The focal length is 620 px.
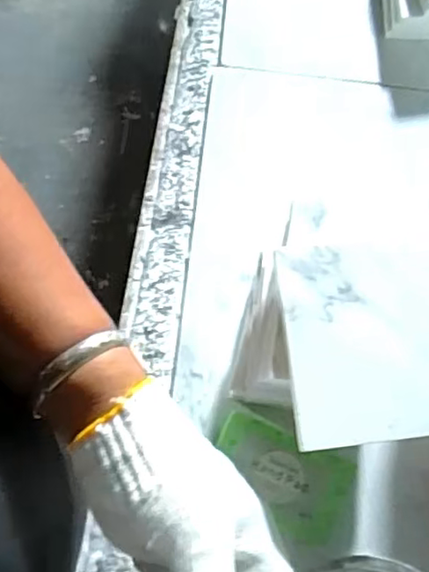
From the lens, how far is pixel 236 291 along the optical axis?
470mm

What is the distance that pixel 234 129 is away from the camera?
0.504 meters

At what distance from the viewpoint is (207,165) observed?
50.1 centimetres

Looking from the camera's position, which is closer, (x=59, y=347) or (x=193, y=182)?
(x=59, y=347)

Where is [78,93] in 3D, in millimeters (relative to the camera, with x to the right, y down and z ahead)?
(-285, -404, 1318)

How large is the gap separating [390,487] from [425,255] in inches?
8.07

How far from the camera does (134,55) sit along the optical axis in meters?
1.310

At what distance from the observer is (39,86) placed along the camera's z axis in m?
1.314

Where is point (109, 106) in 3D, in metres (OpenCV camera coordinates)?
(-0.220, -0.379, 1.317)

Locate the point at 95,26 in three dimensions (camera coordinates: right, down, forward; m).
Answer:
(-0.250, -0.546, 1.321)

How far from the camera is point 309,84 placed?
0.506 metres

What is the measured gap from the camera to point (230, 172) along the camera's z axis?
0.500 m

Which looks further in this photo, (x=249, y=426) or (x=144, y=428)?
(x=249, y=426)

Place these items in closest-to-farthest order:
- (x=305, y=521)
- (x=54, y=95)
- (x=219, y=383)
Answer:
(x=305, y=521) → (x=219, y=383) → (x=54, y=95)

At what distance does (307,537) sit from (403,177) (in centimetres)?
27.6

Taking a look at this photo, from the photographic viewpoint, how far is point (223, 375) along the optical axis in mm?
454

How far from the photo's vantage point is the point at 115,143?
131.6cm

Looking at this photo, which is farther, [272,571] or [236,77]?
[236,77]

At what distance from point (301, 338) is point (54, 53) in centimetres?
120.2

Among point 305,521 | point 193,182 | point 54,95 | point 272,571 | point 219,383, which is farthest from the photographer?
point 54,95

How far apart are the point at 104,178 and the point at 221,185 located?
866mm

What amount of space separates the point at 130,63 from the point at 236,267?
966 mm

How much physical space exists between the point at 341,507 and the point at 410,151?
0.274 metres
